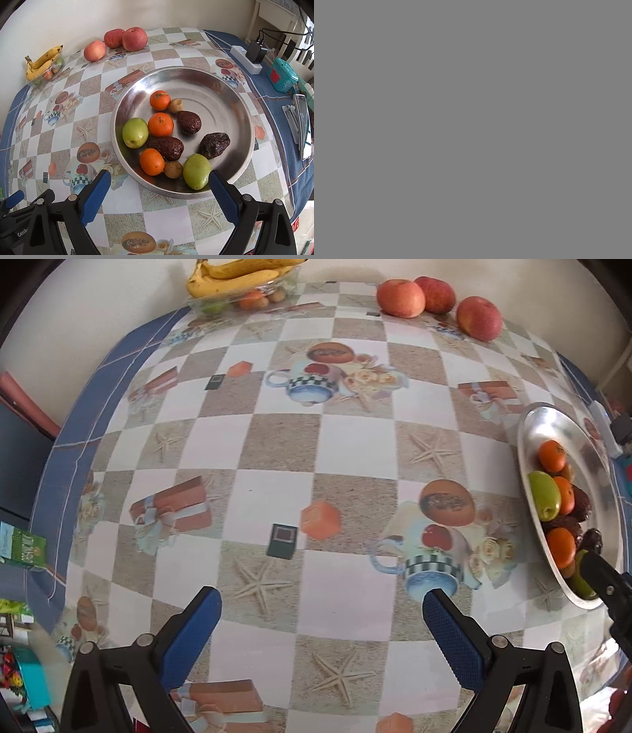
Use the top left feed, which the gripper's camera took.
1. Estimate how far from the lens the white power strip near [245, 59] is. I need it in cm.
26.8
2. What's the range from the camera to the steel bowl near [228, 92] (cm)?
21.0
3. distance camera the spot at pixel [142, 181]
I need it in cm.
14.8
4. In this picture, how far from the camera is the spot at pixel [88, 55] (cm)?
29.7
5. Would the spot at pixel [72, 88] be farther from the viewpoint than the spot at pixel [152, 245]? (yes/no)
Yes.
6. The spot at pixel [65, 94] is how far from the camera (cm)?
27.7
